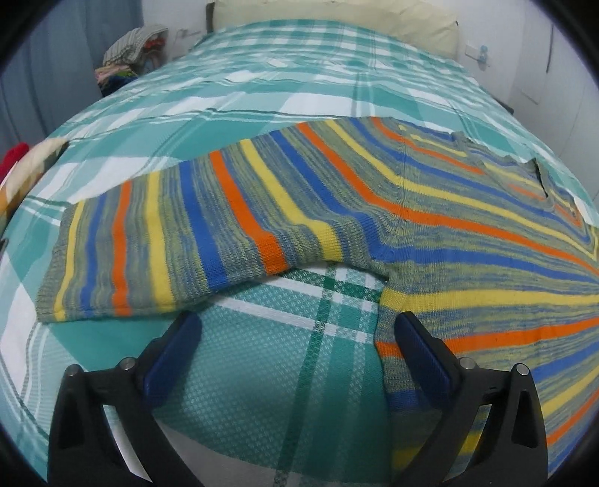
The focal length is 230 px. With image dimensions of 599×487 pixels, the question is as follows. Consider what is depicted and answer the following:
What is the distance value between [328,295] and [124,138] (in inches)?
11.79

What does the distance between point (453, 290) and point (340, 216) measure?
7.4 centimetres

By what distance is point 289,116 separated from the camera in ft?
0.660

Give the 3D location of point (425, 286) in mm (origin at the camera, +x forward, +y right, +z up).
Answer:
(101, 65, -19)

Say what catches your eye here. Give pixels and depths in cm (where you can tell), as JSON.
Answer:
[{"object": "single pillow", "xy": [337, 18]}, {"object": "checked bedspread", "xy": [261, 374], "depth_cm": 8.1}]

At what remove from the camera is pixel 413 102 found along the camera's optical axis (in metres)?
0.255

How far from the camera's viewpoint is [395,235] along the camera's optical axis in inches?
4.63

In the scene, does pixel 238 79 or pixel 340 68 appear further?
pixel 340 68

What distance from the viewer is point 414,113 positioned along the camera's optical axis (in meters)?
0.229

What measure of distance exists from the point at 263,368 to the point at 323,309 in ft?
0.116

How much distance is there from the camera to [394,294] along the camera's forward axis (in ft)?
0.328

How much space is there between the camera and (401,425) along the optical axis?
67 mm

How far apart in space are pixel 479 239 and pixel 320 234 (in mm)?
110

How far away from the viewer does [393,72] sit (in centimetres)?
53.0

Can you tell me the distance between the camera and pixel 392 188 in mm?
138

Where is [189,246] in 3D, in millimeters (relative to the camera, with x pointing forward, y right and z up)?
(110, -55, 0)

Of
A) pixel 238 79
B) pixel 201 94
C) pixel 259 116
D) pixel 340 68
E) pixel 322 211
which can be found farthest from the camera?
pixel 340 68

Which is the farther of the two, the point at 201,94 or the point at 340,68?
the point at 340,68
